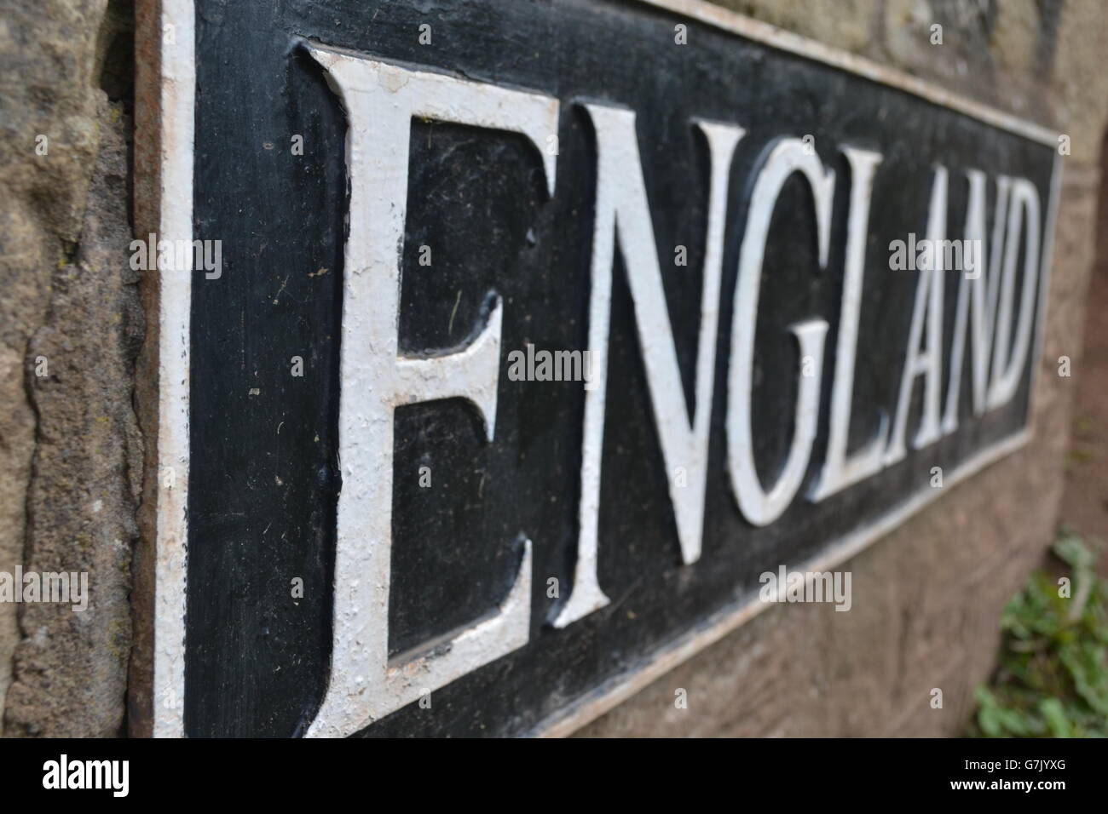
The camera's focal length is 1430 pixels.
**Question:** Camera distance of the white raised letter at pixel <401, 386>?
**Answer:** about 8.5 inches

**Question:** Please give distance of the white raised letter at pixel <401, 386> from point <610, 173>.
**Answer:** about 2.3 inches

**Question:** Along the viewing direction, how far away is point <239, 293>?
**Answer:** about 7.8 inches

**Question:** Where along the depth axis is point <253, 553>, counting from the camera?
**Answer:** about 8.0 inches

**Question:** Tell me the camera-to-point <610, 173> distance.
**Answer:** about 9.6 inches

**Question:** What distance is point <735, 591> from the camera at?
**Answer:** about 11.7 inches

